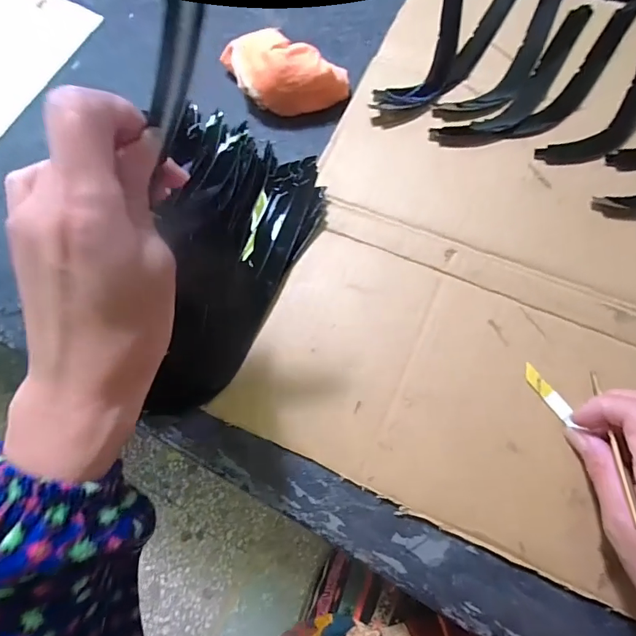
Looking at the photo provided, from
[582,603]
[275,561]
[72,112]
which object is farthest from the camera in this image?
[275,561]

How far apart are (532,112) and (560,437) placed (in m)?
0.27

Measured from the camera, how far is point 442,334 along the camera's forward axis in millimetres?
306

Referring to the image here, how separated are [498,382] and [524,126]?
21.7 cm

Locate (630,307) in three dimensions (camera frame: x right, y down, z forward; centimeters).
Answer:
(22.2, -0.8, 29.5)

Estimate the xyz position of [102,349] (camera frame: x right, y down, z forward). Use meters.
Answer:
(-0.084, 0.012, 0.168)

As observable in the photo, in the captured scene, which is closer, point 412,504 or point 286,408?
point 412,504

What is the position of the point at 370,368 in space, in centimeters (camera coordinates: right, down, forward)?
(3.8, 3.7, 30.4)

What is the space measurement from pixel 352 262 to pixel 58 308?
213 millimetres

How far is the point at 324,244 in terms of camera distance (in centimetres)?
33.5

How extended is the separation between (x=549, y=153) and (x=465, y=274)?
0.13m

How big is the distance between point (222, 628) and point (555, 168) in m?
1.13

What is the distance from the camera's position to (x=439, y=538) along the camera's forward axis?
10.84 inches

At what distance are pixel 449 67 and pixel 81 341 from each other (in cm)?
37.5

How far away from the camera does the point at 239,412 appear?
30.9cm

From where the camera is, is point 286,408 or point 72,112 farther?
point 286,408

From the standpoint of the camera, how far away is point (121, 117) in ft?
0.56

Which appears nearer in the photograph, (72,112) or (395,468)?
(72,112)

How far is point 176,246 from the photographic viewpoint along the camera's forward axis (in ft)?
1.05

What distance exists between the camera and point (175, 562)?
101.2cm

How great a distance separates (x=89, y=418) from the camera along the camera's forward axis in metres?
0.18

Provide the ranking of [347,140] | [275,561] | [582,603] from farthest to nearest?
[275,561], [347,140], [582,603]

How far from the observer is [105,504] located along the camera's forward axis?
0.19m
